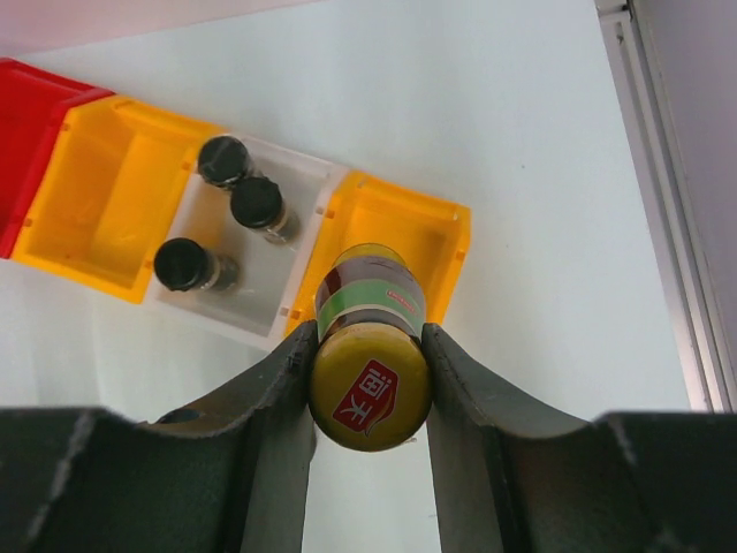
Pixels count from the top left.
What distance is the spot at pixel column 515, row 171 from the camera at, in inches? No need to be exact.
It's about 18in away.
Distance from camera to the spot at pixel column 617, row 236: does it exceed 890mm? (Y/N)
N
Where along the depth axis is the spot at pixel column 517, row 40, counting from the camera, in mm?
Estimated at 468mm.
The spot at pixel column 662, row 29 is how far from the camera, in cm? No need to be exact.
Its depth is about 49cm.
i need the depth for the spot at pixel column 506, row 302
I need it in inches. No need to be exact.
18in from the camera.
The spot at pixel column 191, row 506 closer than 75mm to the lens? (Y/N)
Y
